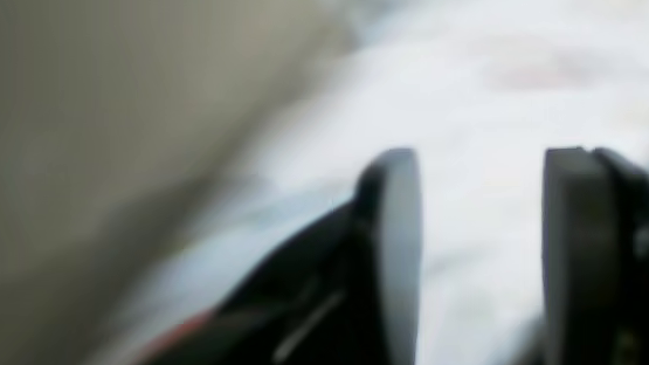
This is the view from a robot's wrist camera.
distance from camera to point [508, 343]?
[1] 33.0 inches
[2] 6.9 inches
[3] 15.1 inches
[4] 72.3 inches
Answer: 2
distance from camera to point [430, 33]?
[1] 6.9 inches
[2] 4.3 inches
Answer: 1
distance from camera to point [209, 304]?
[1] 12.2 inches
[2] 6.5 inches
Answer: 2
distance from camera to point [206, 135]?
[1] 4.3 inches
[2] 6.9 inches
Answer: 2
distance from camera to point [451, 267]?
[1] 6.9 inches
[2] 3.9 inches
[3] 2.2 inches
[4] 1.2 inches
Answer: 1
